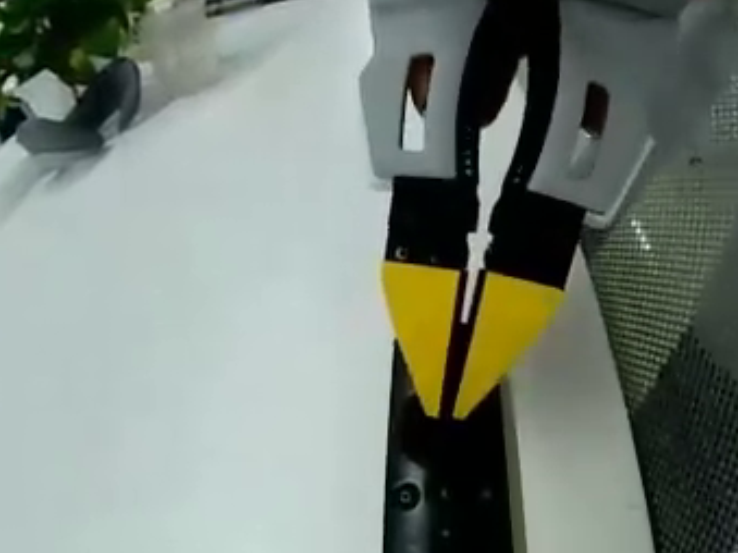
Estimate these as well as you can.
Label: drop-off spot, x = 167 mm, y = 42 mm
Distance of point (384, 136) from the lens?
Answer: 11.3 centimeters, roughly.
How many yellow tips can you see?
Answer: Two yellow tips.
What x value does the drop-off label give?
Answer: 167 mm
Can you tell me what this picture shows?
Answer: A gripper with black and yellow fingers points down over a dark strip along a white surface, with mesh fabric on the right and some greenery at the top left.
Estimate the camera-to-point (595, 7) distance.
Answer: It's 9.3 centimeters away.
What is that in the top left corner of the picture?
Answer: It looks like a green leafy plant.
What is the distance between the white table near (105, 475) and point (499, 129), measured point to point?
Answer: 31.6 centimeters or so.
